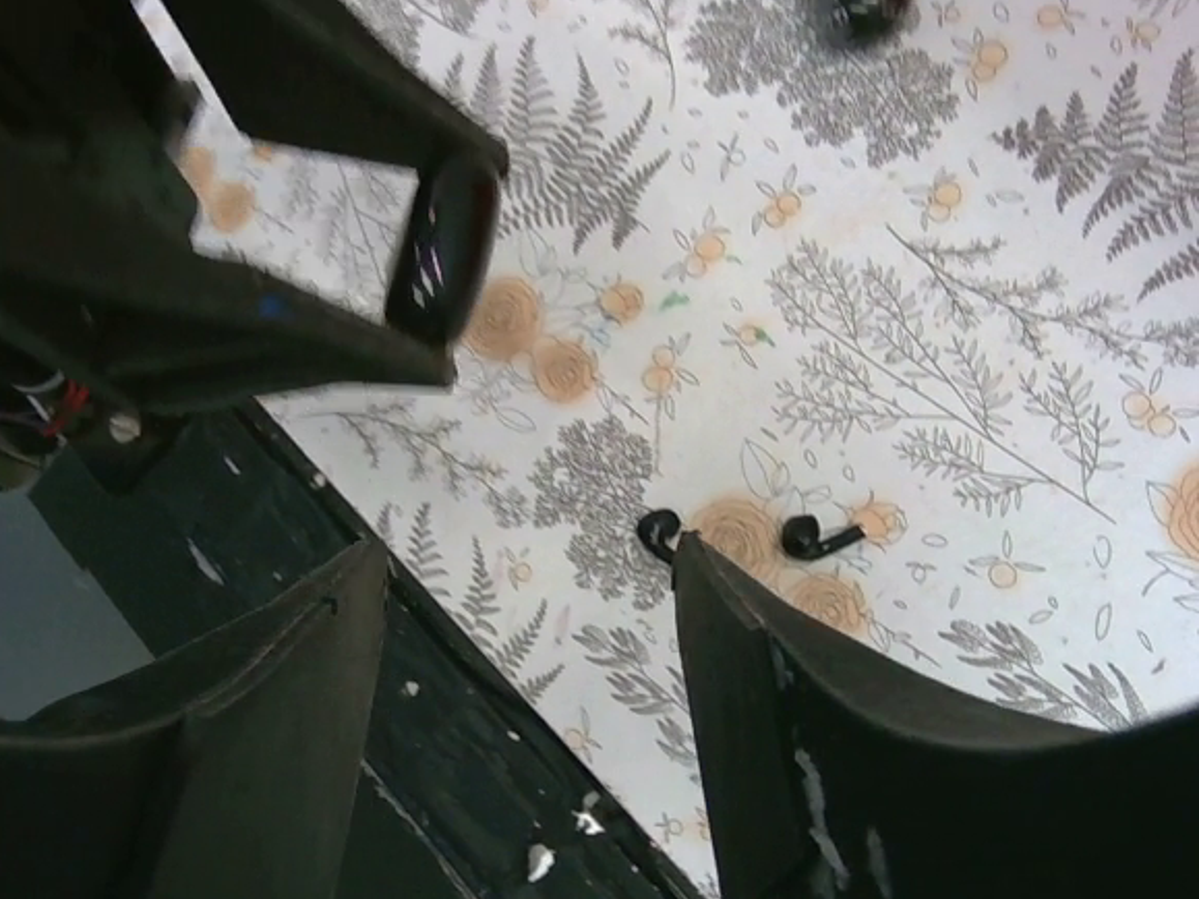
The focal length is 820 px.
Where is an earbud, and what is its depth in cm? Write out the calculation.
Pixel: (800, 537)
Edges: (781, 537), (862, 537)
Span in the image = 862 - 781 = 81 px
Real span: about 3.0 cm
Depth = focal length * real span / span in the image = 820 * 3.0 / 81 = 30.4 cm
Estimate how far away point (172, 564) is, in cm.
41.9
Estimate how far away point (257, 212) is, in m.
0.43
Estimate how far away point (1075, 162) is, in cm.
30.8
